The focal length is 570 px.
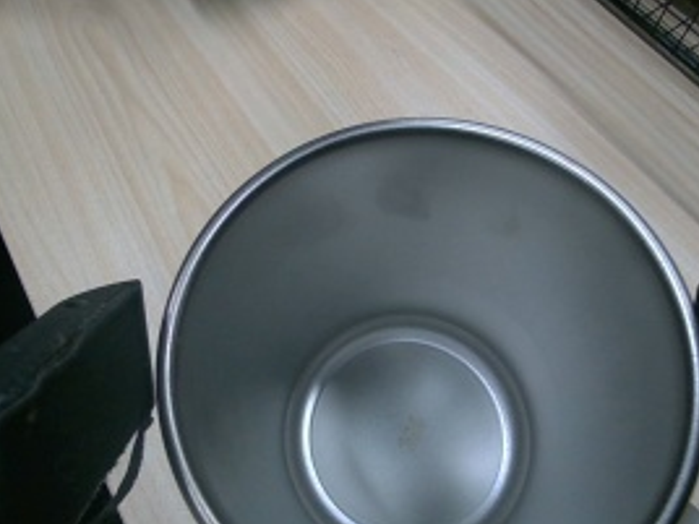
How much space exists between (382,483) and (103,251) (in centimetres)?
15.9

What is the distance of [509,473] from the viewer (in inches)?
4.12

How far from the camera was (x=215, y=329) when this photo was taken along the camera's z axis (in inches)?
3.78

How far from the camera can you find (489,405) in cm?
11.2

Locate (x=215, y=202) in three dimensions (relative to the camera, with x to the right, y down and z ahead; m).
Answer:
(-0.053, -0.024, 0.227)

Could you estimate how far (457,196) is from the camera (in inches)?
4.11

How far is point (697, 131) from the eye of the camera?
227 millimetres

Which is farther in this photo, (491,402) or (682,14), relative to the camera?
(682,14)

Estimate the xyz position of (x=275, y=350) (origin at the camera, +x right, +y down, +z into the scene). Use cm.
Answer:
(-1.4, 1.7, 10.8)

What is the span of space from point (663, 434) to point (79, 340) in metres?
0.083

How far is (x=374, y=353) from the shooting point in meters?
0.120

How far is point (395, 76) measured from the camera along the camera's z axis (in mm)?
249

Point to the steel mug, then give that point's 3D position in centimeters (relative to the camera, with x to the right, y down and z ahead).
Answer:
(426,368), at (1.6, 2.2, 11.7)

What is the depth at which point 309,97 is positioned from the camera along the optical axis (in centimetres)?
24.8

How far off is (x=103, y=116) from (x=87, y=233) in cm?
5.9

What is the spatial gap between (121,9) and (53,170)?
0.096 meters

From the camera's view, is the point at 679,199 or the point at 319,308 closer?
the point at 319,308

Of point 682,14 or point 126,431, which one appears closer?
point 126,431
